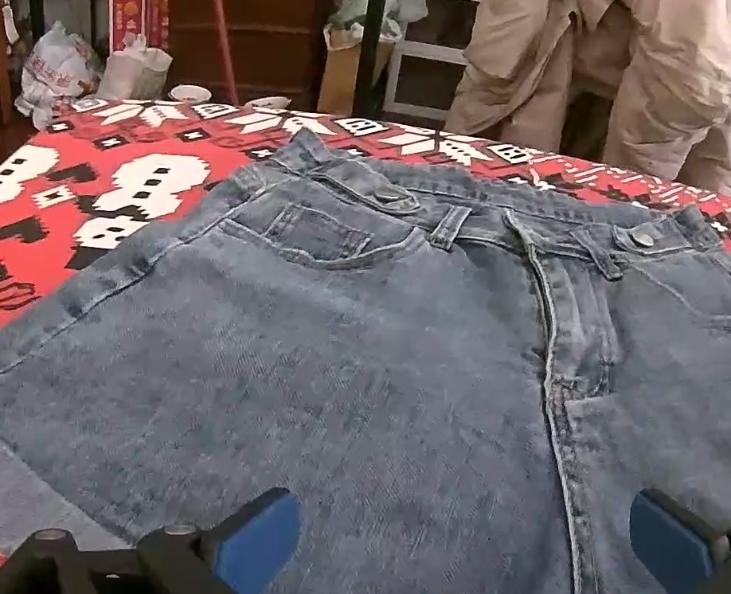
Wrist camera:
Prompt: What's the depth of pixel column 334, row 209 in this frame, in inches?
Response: 14.1

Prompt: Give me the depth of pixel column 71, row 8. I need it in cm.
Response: 187.2

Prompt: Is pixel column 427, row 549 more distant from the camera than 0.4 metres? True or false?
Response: false

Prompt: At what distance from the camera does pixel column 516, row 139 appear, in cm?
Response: 112.0

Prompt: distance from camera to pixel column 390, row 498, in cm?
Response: 20.6

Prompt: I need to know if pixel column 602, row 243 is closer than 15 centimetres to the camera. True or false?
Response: false

